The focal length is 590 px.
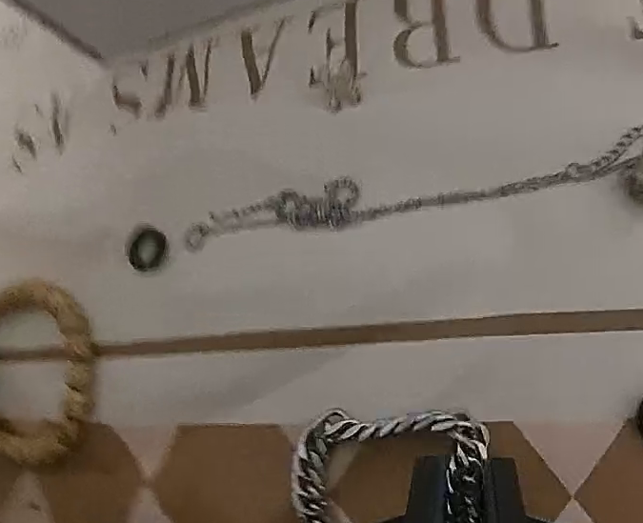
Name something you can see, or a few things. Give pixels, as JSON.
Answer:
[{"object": "tan beaded bracelet", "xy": [30, 385]}, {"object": "steel chain bracelet", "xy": [372, 431]}]

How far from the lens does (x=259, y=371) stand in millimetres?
156

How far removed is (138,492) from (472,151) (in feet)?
0.454

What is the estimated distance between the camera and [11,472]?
0.634 ft

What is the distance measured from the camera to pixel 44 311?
0.650ft

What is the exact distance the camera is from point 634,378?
0.118 m

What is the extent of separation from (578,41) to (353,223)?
0.078 m

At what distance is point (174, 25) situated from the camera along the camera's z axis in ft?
0.628

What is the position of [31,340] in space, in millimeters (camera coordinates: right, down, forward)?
(-109, 25, 198)

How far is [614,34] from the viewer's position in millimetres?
135

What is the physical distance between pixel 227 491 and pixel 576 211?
0.388 ft

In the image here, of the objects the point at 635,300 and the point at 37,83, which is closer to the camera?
the point at 635,300

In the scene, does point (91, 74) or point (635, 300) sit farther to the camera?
point (91, 74)

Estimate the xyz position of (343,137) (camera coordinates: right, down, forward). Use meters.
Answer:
(0.005, -0.034, 0.161)

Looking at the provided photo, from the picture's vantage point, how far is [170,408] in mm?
167

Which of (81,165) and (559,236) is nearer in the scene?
(559,236)

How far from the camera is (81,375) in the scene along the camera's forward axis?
0.594 ft

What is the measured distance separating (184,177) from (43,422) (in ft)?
0.325
